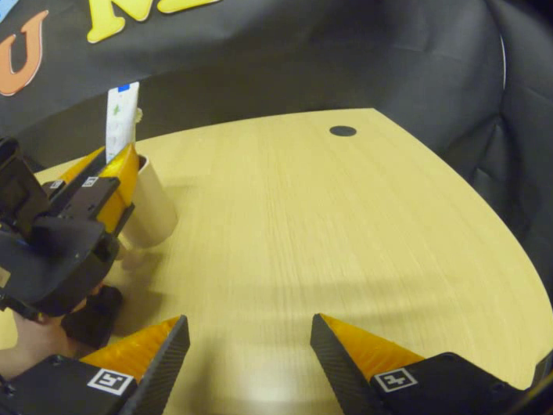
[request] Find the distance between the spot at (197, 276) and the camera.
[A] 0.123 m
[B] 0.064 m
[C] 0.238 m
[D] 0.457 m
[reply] C
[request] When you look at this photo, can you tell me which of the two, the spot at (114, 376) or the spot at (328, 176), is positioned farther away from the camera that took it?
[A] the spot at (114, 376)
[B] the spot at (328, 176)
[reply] B
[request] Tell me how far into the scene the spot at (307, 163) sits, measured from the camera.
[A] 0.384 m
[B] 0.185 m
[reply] A
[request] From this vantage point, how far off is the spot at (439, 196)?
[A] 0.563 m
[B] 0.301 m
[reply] B
